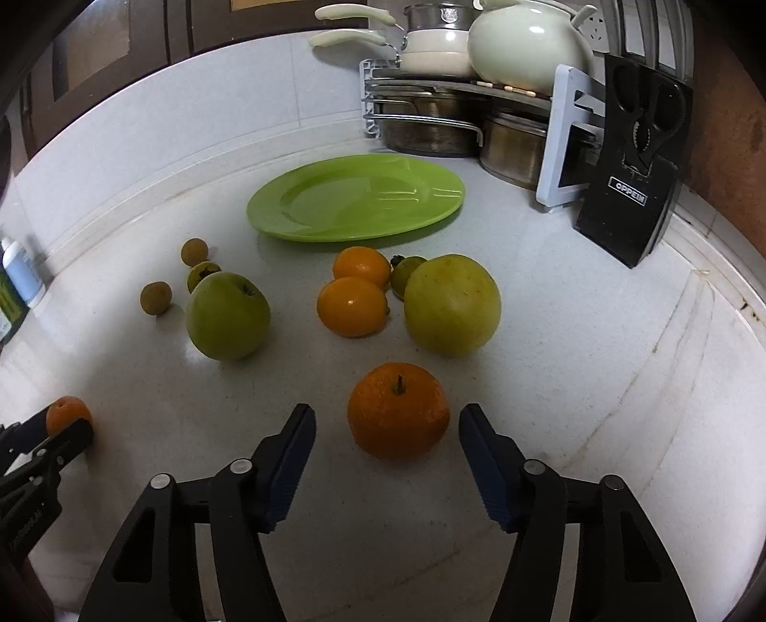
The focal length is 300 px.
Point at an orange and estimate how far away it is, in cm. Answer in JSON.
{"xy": [397, 406], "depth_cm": 10.2}
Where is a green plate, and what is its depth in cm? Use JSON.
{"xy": [376, 195], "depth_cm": 28.5}
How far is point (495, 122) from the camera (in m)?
0.29
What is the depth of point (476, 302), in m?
0.13
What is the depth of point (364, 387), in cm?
11.1
